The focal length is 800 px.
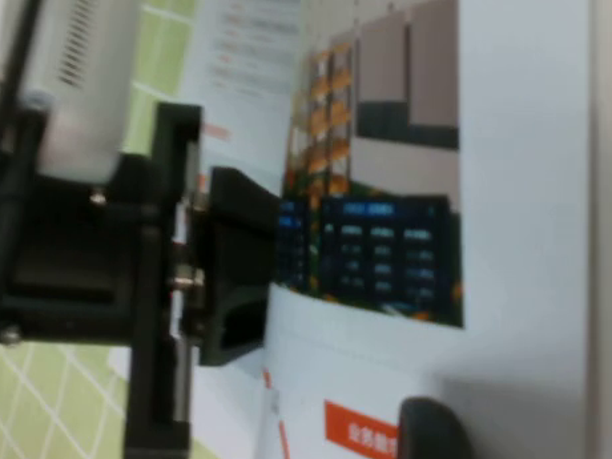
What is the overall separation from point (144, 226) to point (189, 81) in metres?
0.177

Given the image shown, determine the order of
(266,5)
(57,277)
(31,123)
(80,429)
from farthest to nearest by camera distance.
(80,429) > (266,5) > (57,277) > (31,123)

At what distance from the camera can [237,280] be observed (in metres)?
0.254

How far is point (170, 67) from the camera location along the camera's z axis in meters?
0.417

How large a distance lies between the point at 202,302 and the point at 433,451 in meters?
0.161

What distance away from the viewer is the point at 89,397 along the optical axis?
44.1 centimetres

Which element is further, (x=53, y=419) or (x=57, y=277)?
(x=53, y=419)

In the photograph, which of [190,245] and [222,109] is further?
[222,109]

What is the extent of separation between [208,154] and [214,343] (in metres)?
0.146

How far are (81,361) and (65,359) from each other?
20 mm

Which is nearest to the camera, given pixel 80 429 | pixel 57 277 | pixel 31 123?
pixel 31 123

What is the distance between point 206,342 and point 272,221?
4.6cm

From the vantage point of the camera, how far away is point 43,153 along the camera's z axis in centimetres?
19.4

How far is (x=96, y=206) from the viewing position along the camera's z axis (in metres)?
0.239

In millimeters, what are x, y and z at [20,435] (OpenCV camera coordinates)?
(-179, 129, 497)

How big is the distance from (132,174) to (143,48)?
0.209 m

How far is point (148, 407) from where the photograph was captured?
0.222 meters

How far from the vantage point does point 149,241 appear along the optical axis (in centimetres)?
23.9

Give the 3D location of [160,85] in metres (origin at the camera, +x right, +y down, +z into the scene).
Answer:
(-0.077, -0.076, 0.423)

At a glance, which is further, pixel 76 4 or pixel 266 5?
pixel 266 5

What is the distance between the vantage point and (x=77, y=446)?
0.447 metres

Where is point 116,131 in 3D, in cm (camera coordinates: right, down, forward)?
(-4.7, -2.5, 19.9)

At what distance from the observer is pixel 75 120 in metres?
0.191
